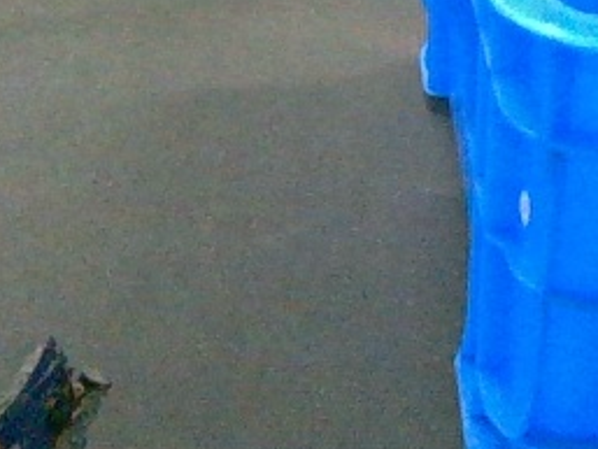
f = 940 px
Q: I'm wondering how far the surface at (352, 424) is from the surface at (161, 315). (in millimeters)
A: Around 93 millimeters, point to point.
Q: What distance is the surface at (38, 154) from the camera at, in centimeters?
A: 47.6 centimeters from the camera.
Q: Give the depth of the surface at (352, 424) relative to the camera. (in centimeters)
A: It's 32.5 centimeters away.
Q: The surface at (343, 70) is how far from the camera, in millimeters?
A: It's about 534 millimeters away.
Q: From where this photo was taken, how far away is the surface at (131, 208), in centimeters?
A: I'd say 43.3 centimeters.
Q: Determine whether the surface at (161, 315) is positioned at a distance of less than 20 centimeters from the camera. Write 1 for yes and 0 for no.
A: 0
